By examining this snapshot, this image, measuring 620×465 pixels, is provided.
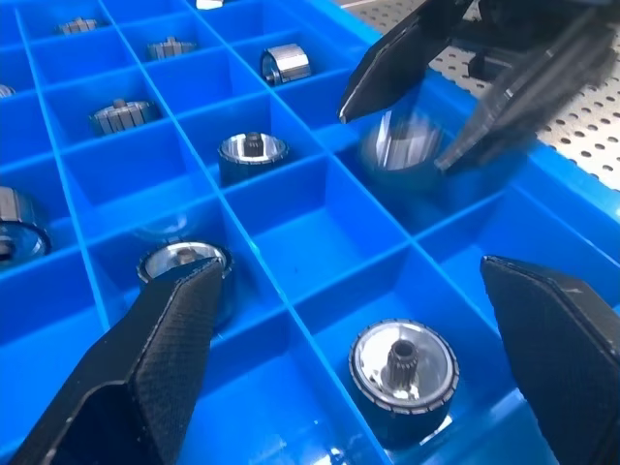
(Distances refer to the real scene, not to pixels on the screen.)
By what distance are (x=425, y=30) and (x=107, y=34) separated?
0.642 ft

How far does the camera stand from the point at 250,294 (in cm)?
16.2

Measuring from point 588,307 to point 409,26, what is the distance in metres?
0.138

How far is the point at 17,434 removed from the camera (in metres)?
0.128

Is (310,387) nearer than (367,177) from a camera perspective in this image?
Yes

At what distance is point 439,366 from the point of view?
0.125 m

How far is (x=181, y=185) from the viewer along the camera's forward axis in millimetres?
203

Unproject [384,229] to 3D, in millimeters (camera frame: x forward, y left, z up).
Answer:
(158, -30, 3)

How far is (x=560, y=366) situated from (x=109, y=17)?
1.033 feet

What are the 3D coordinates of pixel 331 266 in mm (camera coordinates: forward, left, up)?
(174, -9, -14)

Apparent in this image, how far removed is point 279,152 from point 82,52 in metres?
0.156

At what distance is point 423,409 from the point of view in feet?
0.380

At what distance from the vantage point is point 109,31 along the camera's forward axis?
0.236 meters

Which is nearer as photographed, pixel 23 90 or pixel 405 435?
pixel 405 435

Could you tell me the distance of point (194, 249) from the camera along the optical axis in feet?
0.510

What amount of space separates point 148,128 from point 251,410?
0.439 feet

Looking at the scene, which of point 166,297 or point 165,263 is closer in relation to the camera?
point 166,297

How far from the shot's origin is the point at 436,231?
0.503 feet

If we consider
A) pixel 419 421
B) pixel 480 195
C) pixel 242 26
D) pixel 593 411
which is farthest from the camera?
pixel 242 26

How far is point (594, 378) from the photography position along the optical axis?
6.4cm

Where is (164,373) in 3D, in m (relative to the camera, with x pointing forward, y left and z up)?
(0.068, 0.027, -0.025)

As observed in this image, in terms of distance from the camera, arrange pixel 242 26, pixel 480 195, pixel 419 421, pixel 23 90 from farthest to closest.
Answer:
pixel 242 26, pixel 23 90, pixel 480 195, pixel 419 421

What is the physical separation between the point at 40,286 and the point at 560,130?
32.3 centimetres
